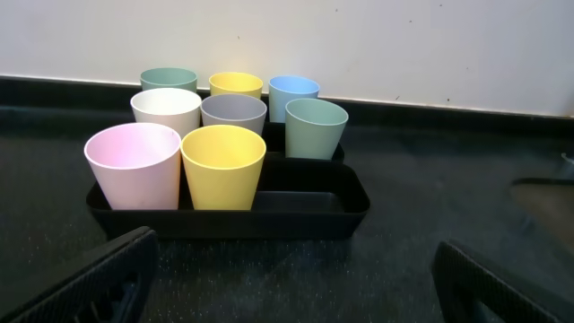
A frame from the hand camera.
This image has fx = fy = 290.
> Is the green cup near x=327, y=116 small enough across to fit a 100 mm opening? True or false?
True.
> how wide would u say the yellow cup near x=224, y=148 is
62 mm.
> What is the direct line distance between the green cup near x=327, y=116 and the yellow cup near x=224, y=148?
147 mm.
> Estimate the distance that separates the pink cup near x=132, y=151 and the black tray near x=311, y=203.
193 mm.
